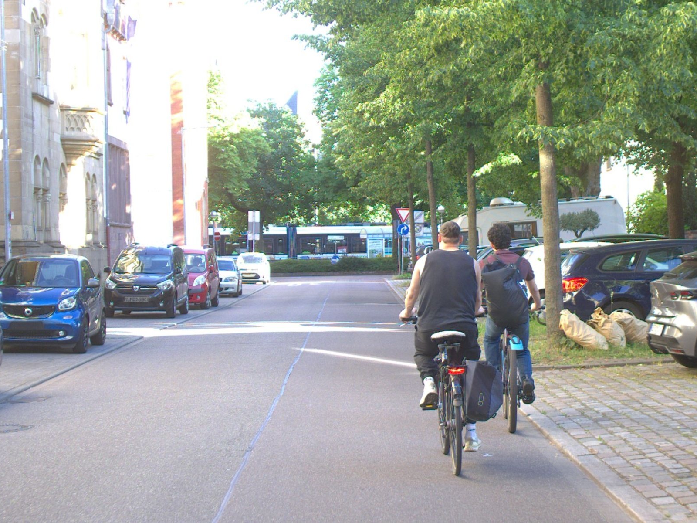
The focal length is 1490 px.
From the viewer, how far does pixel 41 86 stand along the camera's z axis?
3557cm

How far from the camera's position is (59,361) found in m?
22.6

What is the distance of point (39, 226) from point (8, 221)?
72 cm

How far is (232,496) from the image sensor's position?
31.7 ft

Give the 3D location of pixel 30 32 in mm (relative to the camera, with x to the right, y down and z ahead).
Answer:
(-7431, -5327, 34993)

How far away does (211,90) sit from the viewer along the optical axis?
76.1 metres

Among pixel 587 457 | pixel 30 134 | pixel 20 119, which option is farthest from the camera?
pixel 30 134

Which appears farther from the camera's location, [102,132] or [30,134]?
[102,132]

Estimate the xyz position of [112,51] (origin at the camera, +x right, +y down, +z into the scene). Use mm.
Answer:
(-6562, -5788, 41504)

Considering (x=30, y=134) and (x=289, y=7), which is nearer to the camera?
(x=289, y=7)

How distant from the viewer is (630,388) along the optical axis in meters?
16.2

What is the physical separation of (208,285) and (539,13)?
27.3 m

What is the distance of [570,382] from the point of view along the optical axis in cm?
1726

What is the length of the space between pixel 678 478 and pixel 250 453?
3.41m

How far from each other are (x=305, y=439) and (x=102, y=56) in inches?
1155

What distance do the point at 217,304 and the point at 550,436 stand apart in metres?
30.2

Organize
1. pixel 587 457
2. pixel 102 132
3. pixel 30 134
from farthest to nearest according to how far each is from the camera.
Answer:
pixel 102 132
pixel 30 134
pixel 587 457

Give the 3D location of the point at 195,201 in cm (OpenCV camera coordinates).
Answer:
(-724, -281, 7089)

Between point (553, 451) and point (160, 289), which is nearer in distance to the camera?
point (553, 451)

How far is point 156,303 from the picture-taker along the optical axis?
117ft

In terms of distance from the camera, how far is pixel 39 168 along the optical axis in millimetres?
35535

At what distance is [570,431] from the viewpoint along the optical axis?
42.6ft

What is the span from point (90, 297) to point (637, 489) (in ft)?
49.5
